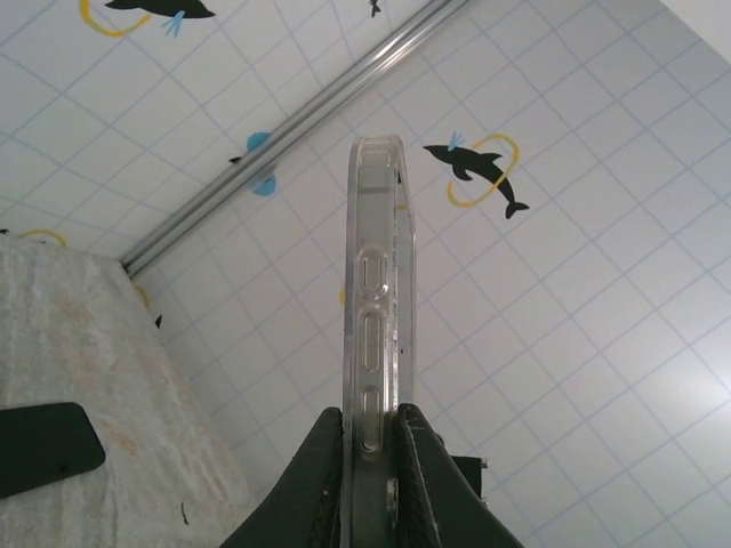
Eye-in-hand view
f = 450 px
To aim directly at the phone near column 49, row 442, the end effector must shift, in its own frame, down.
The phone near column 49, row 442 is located 441 millimetres from the end effector's fingertips.
